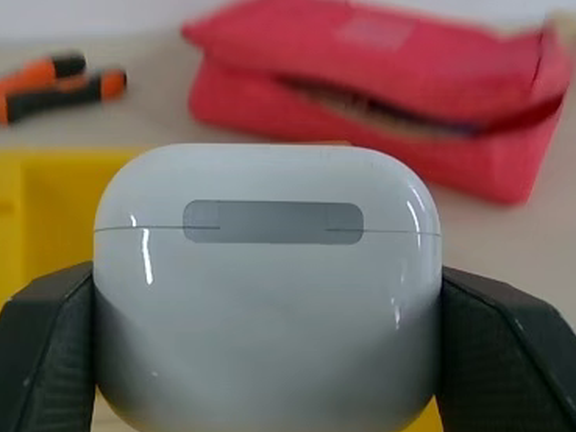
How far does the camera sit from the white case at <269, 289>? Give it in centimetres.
8.5 centimetres
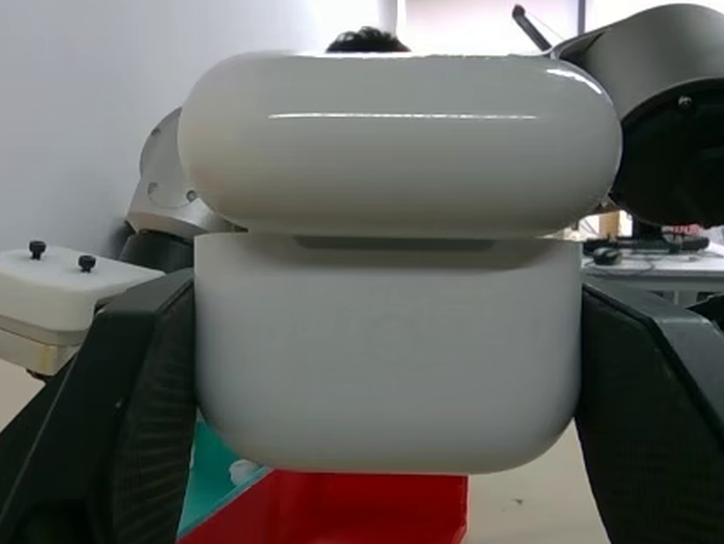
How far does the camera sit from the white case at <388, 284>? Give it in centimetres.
8.5 centimetres
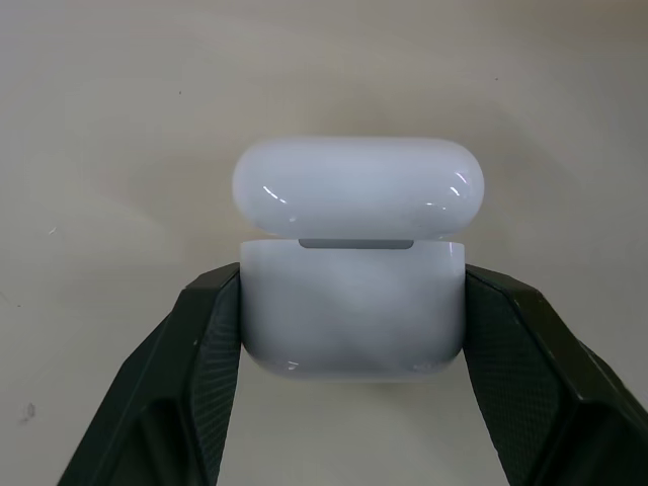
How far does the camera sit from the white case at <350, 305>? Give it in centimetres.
8.1 centimetres
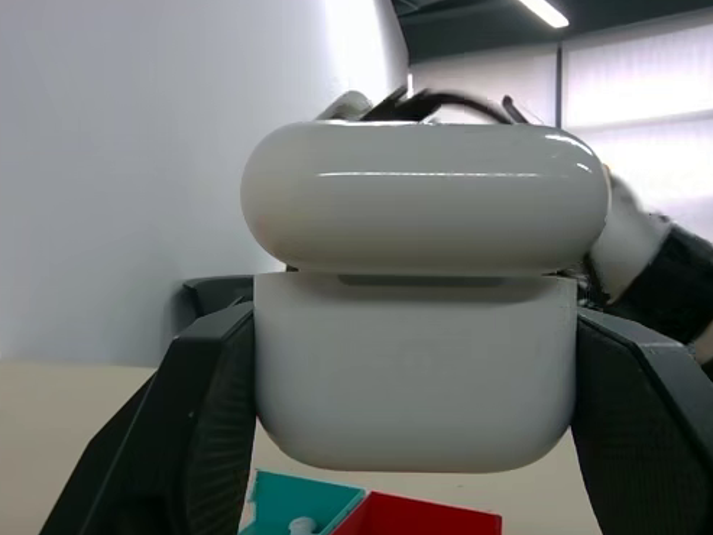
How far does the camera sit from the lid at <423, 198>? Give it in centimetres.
7.5 centimetres
